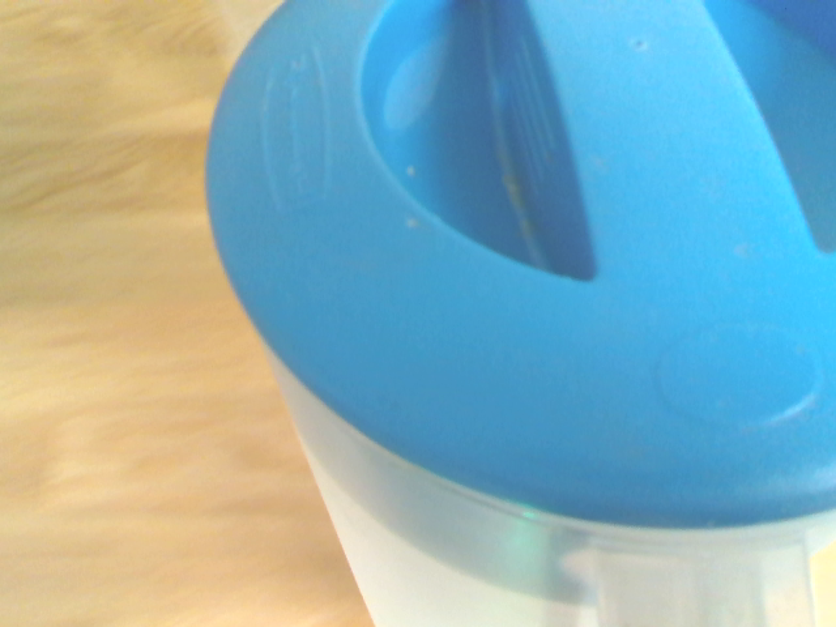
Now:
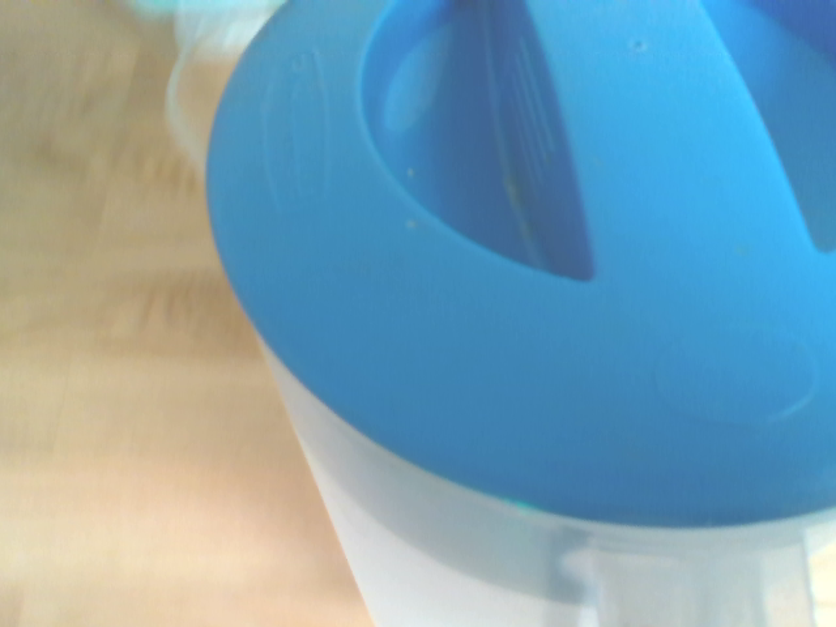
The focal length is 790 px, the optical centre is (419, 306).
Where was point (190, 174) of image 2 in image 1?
[172, 49]
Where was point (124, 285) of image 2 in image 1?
[119, 155]
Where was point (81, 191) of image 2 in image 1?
[68, 73]
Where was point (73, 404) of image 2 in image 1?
[82, 266]
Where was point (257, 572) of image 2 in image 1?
[275, 399]
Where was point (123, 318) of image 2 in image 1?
[121, 185]
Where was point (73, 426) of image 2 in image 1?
[84, 285]
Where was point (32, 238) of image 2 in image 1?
[25, 119]
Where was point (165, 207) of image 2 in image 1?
[151, 81]
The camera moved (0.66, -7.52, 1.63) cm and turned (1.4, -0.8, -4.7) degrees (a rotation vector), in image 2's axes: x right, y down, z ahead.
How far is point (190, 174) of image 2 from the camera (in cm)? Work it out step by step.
Match in image 1: (172, 49)
Lens distortion: small
Without the rotation = (172, 49) rotated by (-1.4, 0.8, 4.7) degrees = (207, 53)
Shift in y = 53 − 174 = -121 px
Pixels from centre = 53 − 306 = -253 px
Depth = (focal length × move down − pixels from centre × move ahead) ÷ shift = (790 × (-7.52) − (-253) × 1.63) ÷ (-121) = (-5940.8 − (-412.39)) ÷ (-121) = -5528.41 ÷ (-121) = 45.7 cm
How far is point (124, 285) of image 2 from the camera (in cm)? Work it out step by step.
Match in image 1: (119, 155)
Lens distortion: small
Without the rotation = (119, 155) rotated by (-1.4, 0.8, 4.7) degrees = (145, 152)
Shift in y = 152 − 285 = -133 px
Pixels from centre = 152 − 306 = -154 px
Depth = (focal length × move down − pixels from centre × move ahead) ÷ shift = (790 × (-7.52) − (-154) × 1.63) ÷ (-133) = (-5940.8 − (-251.02)) ÷ (-133) = -5689.78 ÷ (-133) = 42.8 cm
